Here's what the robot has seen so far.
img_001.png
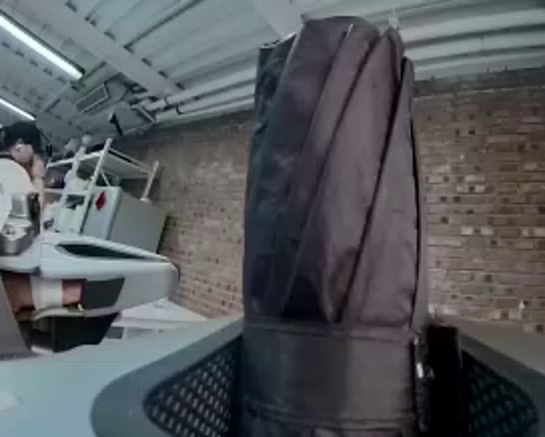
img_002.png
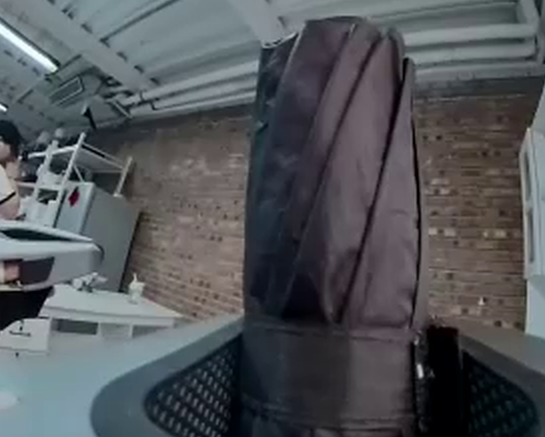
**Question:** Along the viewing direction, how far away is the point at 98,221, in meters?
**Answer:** 2.55 m.

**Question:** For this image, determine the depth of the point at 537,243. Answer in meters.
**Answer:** 0.88 m.

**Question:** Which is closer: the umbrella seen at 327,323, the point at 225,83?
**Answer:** The umbrella seen at 327,323.

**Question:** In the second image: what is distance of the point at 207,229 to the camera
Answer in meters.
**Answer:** 2.42 m.

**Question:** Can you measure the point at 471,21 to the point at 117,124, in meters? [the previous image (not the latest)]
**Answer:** 3.70 m.

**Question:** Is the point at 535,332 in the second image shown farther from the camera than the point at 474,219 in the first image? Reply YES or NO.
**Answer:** NO.

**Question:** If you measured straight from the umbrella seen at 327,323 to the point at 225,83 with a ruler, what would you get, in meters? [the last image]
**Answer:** 2.60 m.

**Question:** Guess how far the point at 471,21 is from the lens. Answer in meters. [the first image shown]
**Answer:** 1.10 m.

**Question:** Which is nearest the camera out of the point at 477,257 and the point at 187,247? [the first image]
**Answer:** The point at 477,257.

